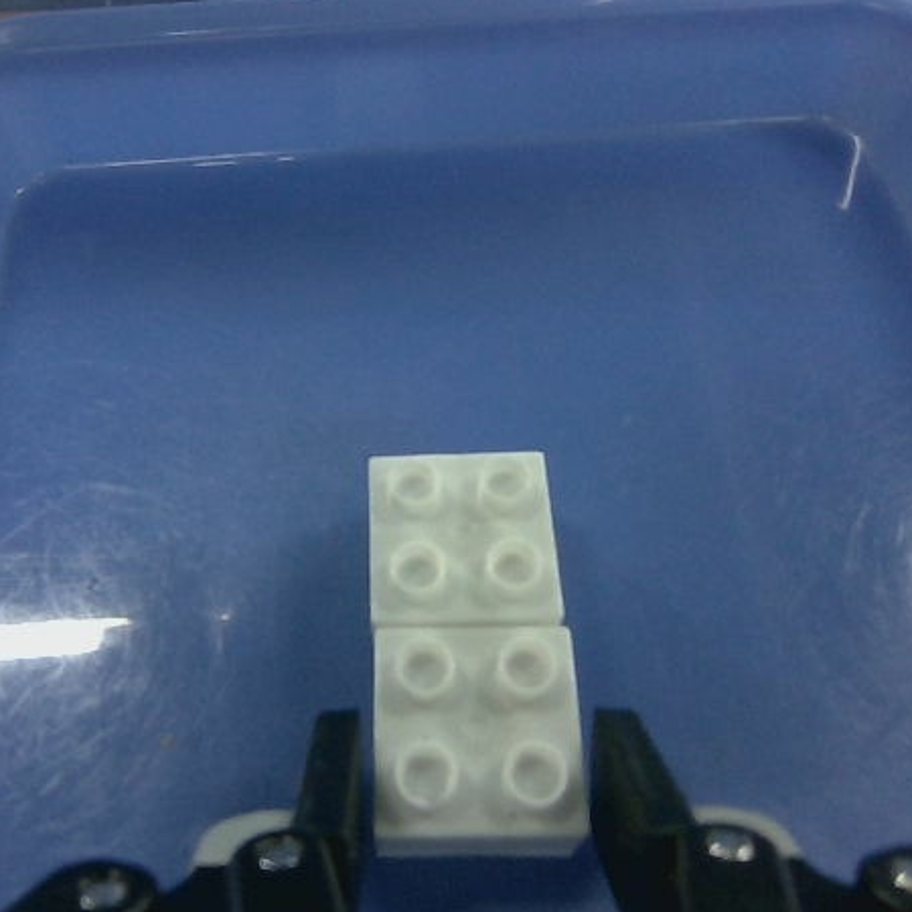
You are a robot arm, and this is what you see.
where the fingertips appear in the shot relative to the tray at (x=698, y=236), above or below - Below.
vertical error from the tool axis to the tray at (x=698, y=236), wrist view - 10 centimeters up.
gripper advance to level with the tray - 8 centimeters.
